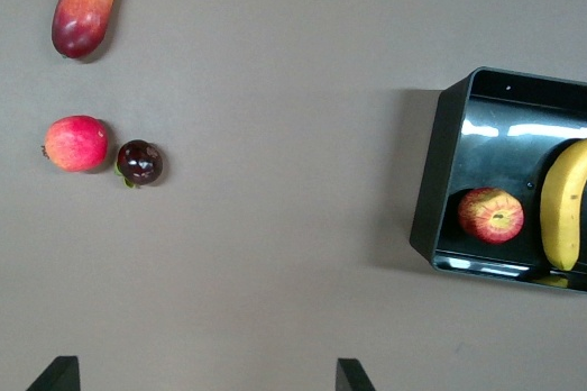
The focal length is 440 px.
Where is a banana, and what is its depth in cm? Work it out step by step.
Pixel: (566, 199)
Edges: (554, 265), (570, 145)
Span in the image = sqrt((570 - 554)**2 + (265 - 145)**2) = 121 px
Actual span ~ 16.3 cm
Distance from the camera = focal length * actual span / span in the image = 440 * 16.3 / 121 = 59.3 cm
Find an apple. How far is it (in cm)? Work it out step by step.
Pixel: (491, 216)
Edges: (479, 238), (503, 190)
Span in the image = sqrt((503 - 479)**2 + (238 - 190)**2) = 54 px
Actual span ~ 6.8 cm
Distance from the camera = focal length * actual span / span in the image = 440 * 6.8 / 54 = 55.4 cm
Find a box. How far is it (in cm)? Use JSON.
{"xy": [440, 179], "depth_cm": 53.5}
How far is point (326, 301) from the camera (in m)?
0.636
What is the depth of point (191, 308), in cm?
64.4
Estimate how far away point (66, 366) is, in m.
0.141
